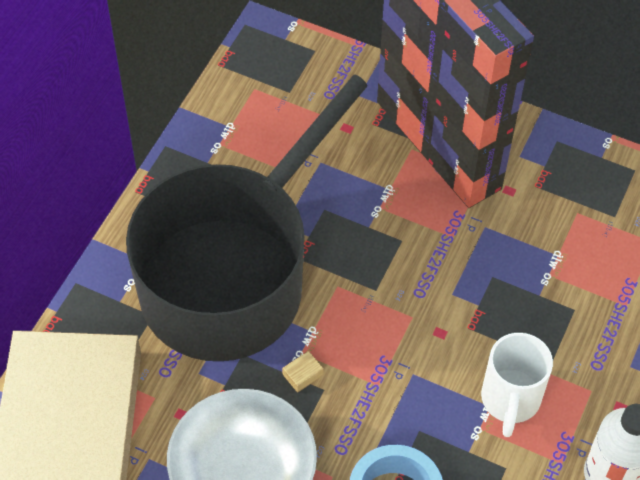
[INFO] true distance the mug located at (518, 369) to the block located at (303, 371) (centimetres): 25
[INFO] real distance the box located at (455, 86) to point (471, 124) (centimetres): 5
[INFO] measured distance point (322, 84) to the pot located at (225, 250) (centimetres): 28
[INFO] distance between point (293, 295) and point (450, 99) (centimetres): 29
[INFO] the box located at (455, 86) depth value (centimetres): 164
